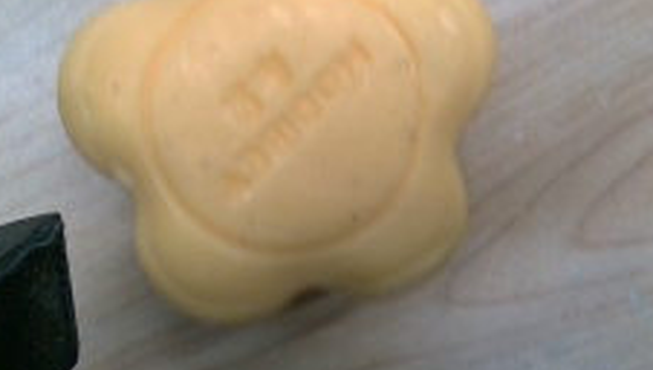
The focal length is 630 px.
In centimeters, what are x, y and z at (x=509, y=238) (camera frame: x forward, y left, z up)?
(12.4, -3.6, -1.1)

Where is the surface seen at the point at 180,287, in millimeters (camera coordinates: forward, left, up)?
(86, 20, -14)

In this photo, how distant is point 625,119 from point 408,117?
0.202 feet

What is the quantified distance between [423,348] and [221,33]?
2.98 inches

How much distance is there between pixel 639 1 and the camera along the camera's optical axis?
123 millimetres

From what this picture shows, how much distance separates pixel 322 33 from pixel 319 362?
0.229 feet

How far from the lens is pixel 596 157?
12.4cm

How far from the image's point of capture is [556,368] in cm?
12.6

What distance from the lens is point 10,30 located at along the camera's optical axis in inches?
4.63

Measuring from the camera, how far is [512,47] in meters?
0.12

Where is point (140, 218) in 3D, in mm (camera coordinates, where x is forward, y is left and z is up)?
(87, 26, -5)

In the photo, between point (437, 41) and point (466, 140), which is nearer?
point (437, 41)

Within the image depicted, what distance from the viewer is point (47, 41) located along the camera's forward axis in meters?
0.12

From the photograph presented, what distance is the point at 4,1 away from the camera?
0.12 meters

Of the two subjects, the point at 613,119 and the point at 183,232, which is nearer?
the point at 183,232

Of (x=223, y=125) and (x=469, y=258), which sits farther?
(x=469, y=258)

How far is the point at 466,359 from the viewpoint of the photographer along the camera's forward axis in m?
0.13

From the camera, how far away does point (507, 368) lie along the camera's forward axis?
126 millimetres

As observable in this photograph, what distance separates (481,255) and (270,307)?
0.172ft

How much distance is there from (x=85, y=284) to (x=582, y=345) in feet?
0.33
